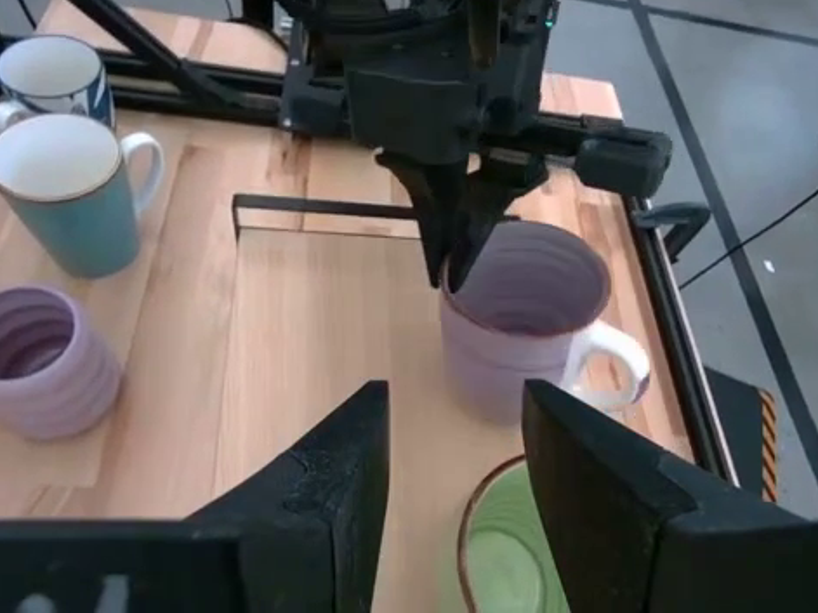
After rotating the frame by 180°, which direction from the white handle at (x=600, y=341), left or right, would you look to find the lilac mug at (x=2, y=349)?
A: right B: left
A
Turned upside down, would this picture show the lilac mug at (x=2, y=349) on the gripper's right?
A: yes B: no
A
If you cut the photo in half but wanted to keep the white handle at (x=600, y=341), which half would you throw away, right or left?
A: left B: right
A
